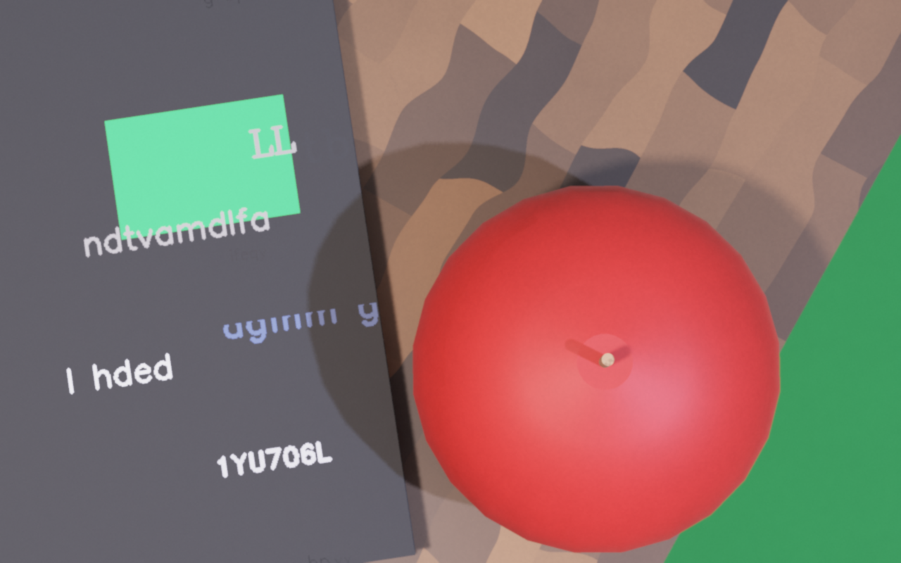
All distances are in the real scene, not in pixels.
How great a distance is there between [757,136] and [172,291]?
0.139 meters

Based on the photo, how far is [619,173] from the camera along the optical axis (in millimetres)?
623

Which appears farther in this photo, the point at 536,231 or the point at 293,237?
the point at 293,237

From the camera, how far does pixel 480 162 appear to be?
624 millimetres

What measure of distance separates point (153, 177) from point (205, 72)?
0.027 metres

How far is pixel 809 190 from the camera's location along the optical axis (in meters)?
0.623

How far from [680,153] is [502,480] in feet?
0.346

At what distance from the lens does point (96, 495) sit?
607mm

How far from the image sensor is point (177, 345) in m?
0.609

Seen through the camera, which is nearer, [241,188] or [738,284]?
[738,284]

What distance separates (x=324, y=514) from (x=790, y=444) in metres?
0.927

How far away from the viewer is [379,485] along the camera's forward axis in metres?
0.607

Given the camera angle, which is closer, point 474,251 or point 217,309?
point 474,251

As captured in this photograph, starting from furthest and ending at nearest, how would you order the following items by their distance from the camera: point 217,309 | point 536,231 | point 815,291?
point 815,291
point 217,309
point 536,231

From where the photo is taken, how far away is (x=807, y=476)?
4.939ft

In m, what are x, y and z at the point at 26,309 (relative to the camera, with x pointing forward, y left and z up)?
(0.610, 0.096, -0.006)

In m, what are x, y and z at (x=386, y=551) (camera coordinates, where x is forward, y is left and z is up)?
(0.606, 0.014, -0.061)

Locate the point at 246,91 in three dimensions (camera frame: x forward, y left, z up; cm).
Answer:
(61.4, 4.6, 4.3)

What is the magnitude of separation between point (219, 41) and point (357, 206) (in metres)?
0.049

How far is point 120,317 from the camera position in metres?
0.610

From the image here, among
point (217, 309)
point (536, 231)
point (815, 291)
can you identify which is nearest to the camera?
point (536, 231)

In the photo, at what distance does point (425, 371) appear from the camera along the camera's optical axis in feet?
1.865

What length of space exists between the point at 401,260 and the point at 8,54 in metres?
0.101
